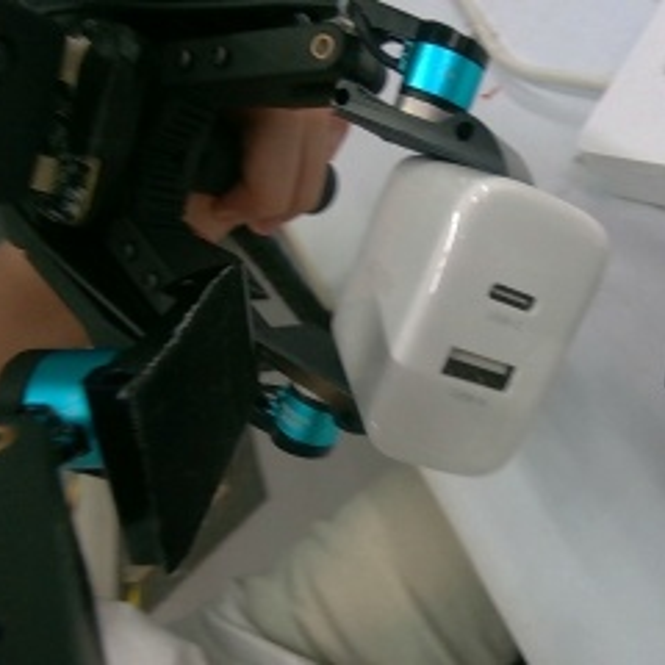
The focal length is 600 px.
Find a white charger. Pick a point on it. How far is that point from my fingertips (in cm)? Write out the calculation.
Where the fingertips would meet: at (462, 367), depth ≈ 11.2 cm
White charger: at (483, 256), depth ≈ 9.0 cm
Ahead = object depth − fingertip depth = 9.0 − 11.2 = -2.2 cm
Right of the fingertips ≈ 0.1 cm
Down from the fingertips ≈ -1.8 cm
Straight-line distance = √(ahead² + right² + down²) = √((-2.2)² + 0.1² + (-1.8)²) = 2.8 cm
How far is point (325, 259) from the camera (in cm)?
37.0
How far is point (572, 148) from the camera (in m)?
0.276
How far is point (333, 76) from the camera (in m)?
0.123
